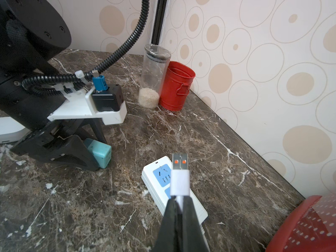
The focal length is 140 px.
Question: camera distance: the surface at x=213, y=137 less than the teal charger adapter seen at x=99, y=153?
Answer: No

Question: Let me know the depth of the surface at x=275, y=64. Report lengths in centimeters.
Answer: 38.3

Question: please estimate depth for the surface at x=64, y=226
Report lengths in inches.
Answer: 8.2

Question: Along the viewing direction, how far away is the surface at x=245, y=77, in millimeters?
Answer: 458

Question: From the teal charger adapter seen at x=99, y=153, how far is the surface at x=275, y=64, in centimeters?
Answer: 49.7

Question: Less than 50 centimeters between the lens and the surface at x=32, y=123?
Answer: Yes

